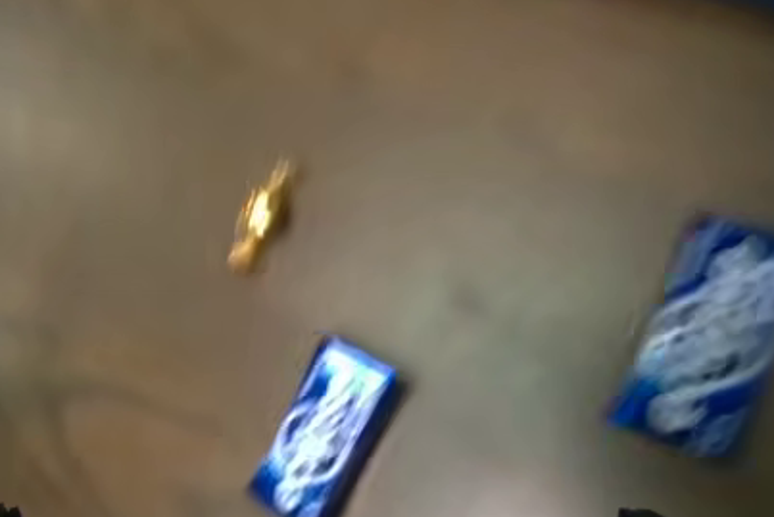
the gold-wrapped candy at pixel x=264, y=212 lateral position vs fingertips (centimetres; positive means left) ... 3.1
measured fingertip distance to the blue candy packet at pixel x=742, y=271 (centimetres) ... 17.6
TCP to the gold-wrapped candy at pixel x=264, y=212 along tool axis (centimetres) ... 20.5
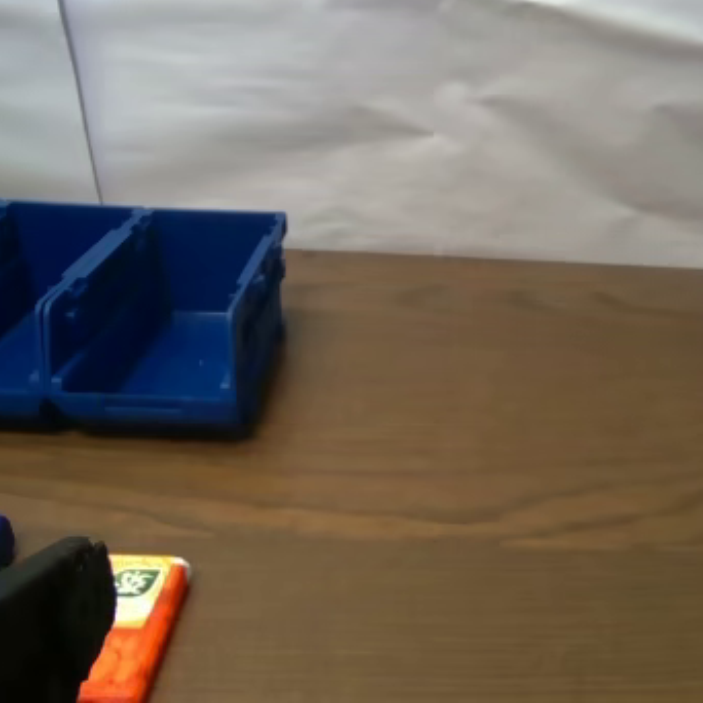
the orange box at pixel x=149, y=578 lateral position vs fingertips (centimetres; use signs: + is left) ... 11.8
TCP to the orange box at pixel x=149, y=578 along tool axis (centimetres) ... 12.0
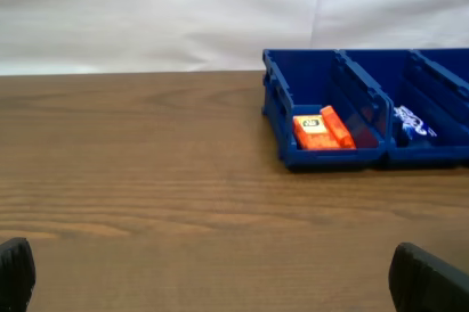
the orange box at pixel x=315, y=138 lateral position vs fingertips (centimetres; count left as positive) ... -9.9
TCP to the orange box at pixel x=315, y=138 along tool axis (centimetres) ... 28.1
